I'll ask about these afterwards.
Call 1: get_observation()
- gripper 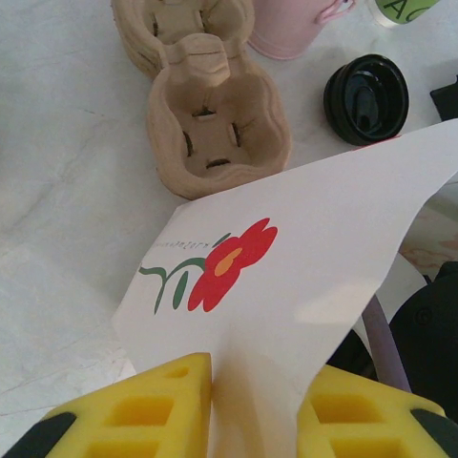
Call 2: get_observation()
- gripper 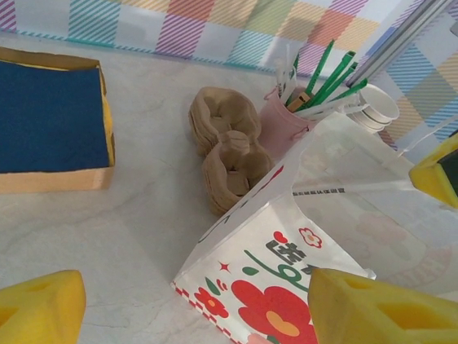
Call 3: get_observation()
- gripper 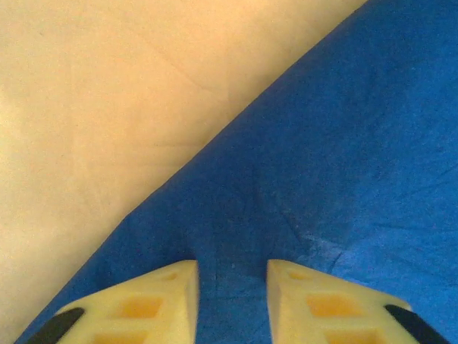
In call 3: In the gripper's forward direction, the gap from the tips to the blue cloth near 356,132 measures 0.022 m.
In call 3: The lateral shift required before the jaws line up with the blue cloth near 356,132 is 0.040 m to the right.
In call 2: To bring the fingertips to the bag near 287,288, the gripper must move 0.078 m to the right, 0.134 m down and 0.124 m forward.
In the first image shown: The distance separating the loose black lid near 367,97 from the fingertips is 0.384 m.
